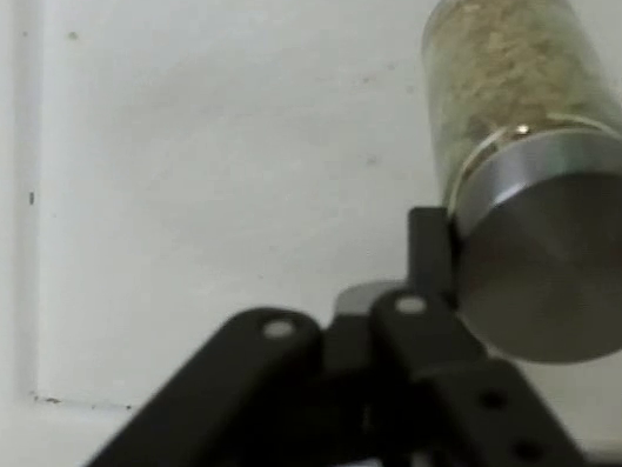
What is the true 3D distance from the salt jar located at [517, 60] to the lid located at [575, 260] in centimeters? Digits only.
5.2

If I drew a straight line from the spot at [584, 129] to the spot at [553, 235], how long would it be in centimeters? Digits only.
2.0

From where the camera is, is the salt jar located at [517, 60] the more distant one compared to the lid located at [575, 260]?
yes

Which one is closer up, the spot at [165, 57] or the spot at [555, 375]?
spot at [165, 57]

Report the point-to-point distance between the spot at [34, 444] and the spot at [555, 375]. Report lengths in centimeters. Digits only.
20.9

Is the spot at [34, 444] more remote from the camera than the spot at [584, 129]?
yes

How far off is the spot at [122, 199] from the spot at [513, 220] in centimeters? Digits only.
17.6

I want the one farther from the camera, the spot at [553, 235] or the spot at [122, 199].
spot at [122, 199]

